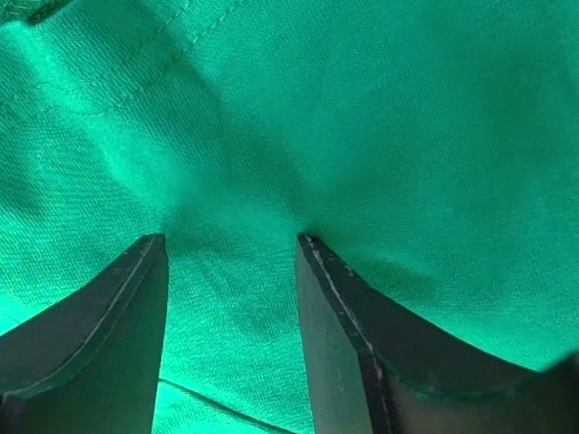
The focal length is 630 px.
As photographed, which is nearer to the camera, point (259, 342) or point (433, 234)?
point (433, 234)

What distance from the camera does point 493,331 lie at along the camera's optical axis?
153mm

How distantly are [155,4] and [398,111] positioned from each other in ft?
0.179

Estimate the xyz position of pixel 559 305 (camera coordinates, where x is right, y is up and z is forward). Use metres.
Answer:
(0.059, -0.019, 0.145)

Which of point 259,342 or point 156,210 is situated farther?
point 259,342

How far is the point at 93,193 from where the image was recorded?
148 millimetres

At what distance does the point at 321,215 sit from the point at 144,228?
0.142 feet

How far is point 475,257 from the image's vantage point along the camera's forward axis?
143 mm

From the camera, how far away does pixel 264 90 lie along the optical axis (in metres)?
0.131

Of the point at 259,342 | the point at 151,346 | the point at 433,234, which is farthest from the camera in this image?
the point at 259,342

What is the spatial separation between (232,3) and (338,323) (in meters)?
0.066

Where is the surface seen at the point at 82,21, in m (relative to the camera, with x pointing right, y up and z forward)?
(-0.043, 0.041, 0.125)

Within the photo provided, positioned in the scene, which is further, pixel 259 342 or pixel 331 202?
pixel 259 342

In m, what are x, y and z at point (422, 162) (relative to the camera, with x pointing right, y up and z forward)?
(0.027, 0.012, 0.135)

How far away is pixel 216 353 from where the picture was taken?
17.2 centimetres

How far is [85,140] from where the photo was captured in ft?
0.464

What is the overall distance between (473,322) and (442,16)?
0.238 ft

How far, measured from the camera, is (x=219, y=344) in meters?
0.171

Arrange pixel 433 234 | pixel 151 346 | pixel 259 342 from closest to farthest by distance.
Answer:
pixel 151 346
pixel 433 234
pixel 259 342

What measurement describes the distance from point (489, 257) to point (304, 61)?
0.059m

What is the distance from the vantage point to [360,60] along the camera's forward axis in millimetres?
124

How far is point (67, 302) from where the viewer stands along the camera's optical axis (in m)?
0.099

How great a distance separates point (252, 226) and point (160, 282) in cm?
2.8
